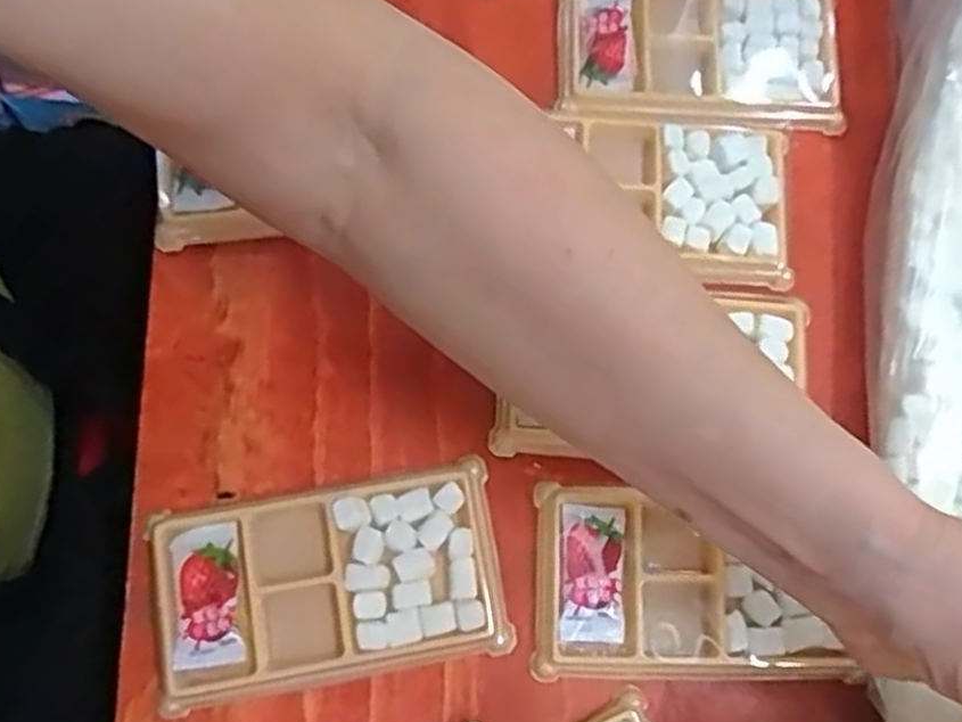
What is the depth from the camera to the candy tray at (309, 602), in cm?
34.6
